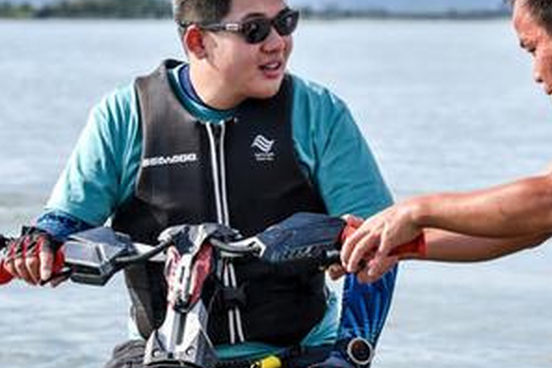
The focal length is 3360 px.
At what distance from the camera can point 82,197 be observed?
29.8ft

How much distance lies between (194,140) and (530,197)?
3.26ft

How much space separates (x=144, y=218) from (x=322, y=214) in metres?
0.84

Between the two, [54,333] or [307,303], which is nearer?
[307,303]

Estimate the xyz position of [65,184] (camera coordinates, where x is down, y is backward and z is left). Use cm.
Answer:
(0, -913, 57)

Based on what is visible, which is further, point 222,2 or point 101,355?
point 101,355

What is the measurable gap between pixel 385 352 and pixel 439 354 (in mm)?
357

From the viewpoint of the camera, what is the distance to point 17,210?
33694mm

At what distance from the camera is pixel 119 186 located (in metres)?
9.22

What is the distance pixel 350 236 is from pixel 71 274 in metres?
0.67

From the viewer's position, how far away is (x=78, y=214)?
29.7 feet

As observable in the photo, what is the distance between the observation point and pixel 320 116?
918 cm

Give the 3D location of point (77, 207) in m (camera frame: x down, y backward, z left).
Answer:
(0.06, -9.06, 0.53)

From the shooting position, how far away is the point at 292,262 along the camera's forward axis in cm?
777

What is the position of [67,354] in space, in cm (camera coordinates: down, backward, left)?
(103, -2050, 127)

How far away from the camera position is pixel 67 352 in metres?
20.6

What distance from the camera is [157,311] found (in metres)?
8.87

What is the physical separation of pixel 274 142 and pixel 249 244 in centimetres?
149

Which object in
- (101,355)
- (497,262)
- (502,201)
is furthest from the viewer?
(497,262)

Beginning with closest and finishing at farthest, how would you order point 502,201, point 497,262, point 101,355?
point 502,201 → point 101,355 → point 497,262

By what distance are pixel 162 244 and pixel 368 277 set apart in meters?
0.61

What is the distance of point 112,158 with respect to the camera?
9172 millimetres
